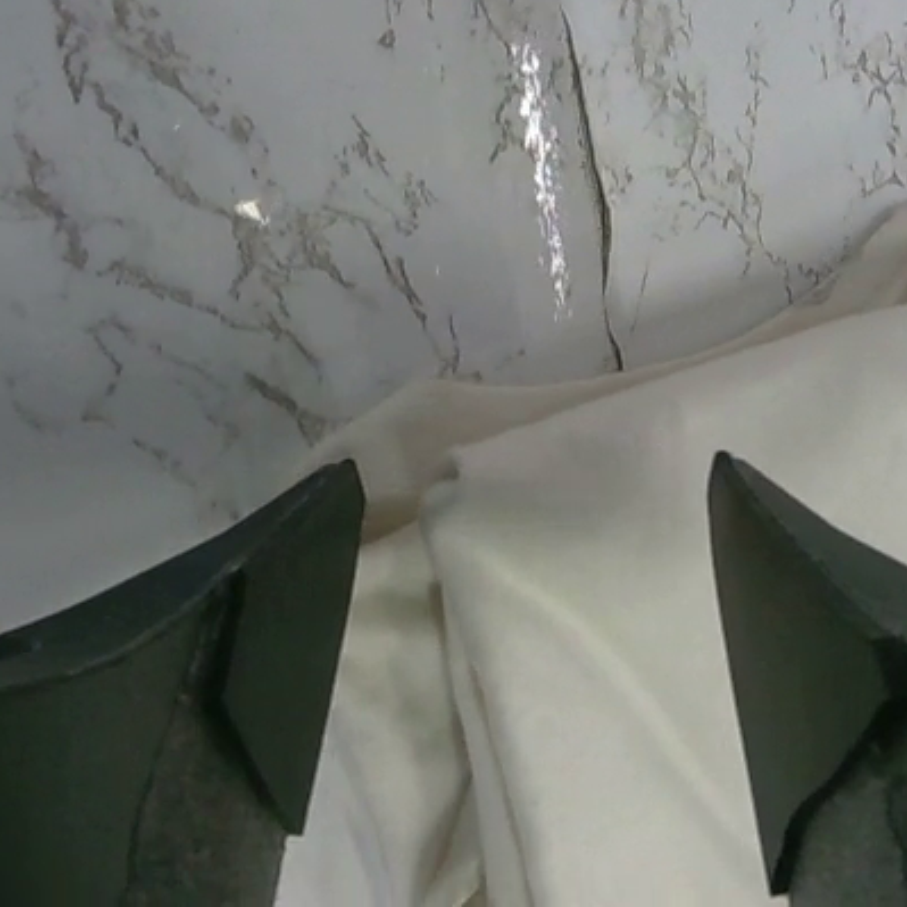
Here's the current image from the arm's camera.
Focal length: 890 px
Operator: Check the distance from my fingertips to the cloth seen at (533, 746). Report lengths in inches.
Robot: 2.0 in
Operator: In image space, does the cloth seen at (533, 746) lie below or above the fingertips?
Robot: below
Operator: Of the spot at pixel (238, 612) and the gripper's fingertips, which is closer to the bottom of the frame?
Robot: the spot at pixel (238, 612)
